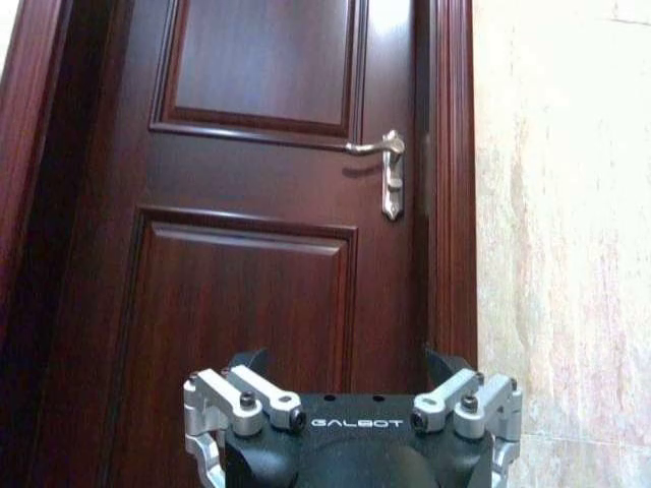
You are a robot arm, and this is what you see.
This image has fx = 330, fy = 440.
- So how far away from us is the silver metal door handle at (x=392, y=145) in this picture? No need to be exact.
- 694 mm, roughly.
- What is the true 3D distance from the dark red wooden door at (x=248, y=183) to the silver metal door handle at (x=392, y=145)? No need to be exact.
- About 303 mm.
